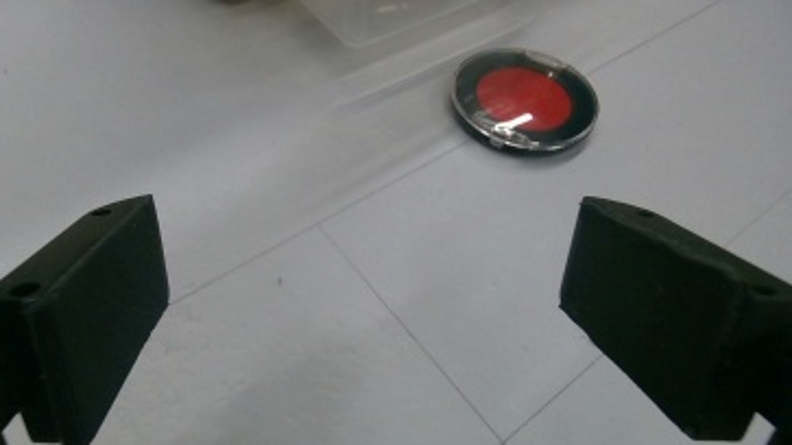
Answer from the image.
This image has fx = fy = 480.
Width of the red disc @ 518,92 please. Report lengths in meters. about 0.039 m
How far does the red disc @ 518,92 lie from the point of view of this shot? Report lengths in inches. about 8.0 in
